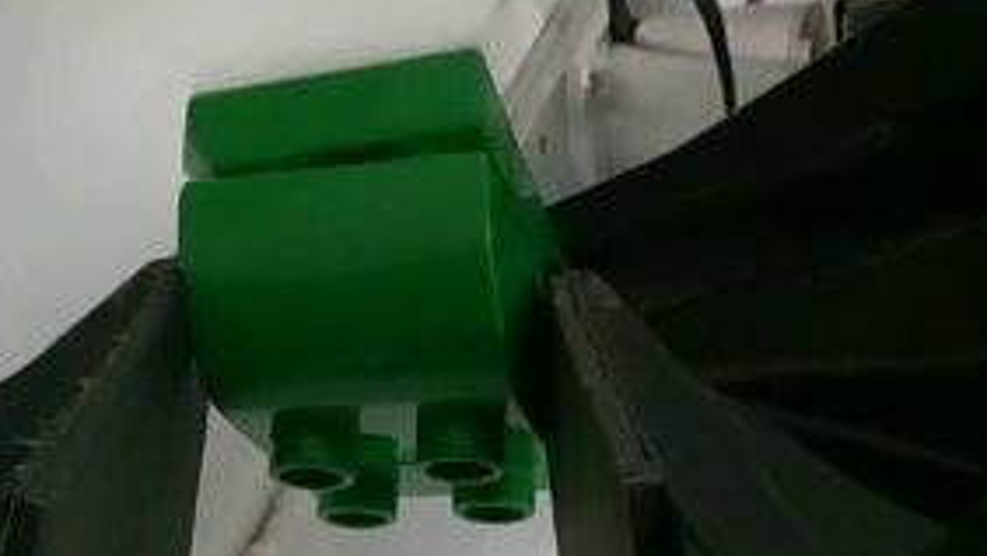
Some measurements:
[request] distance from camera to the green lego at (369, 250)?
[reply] 13.1 cm
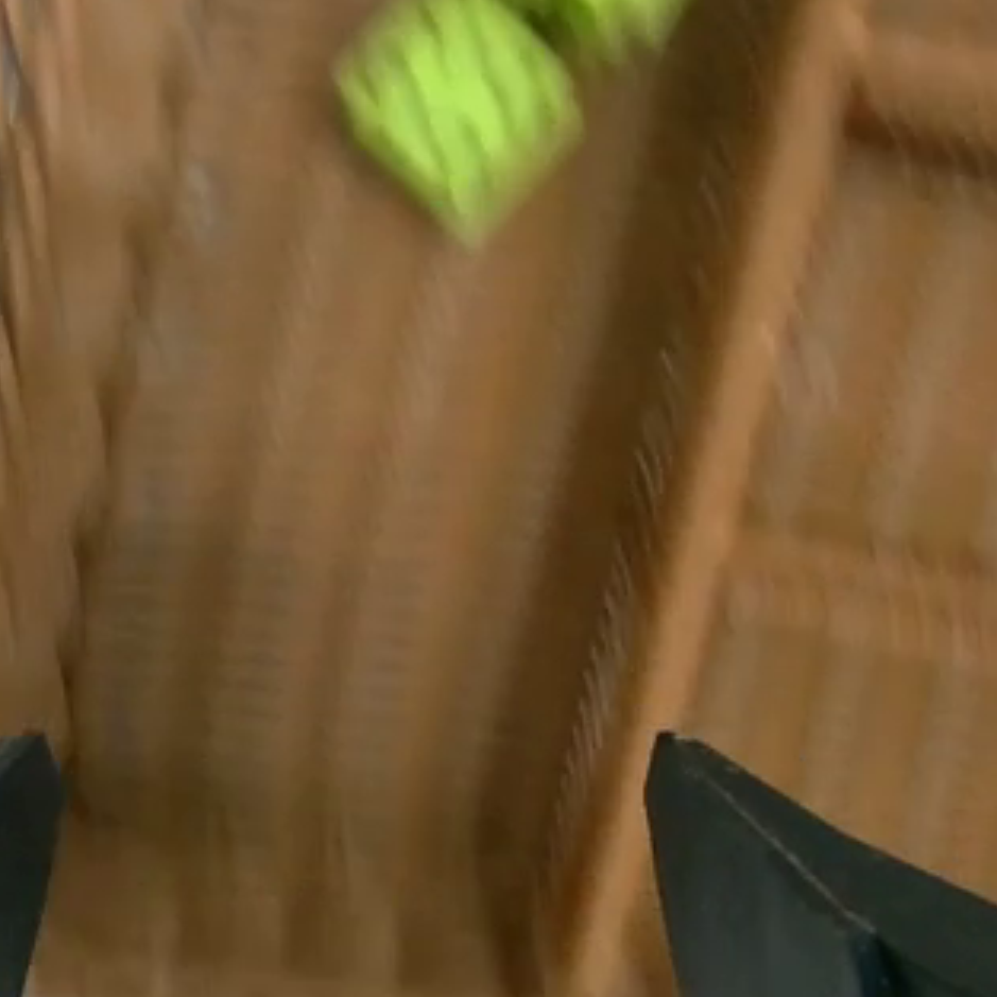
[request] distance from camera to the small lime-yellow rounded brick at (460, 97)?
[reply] 23.2 cm
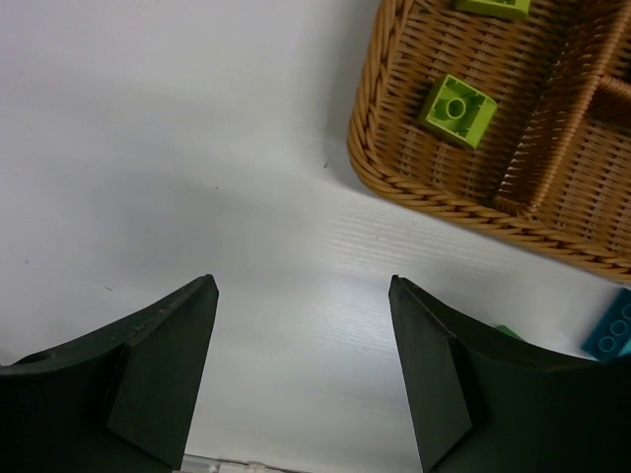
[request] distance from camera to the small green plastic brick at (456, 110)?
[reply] 25.4 cm
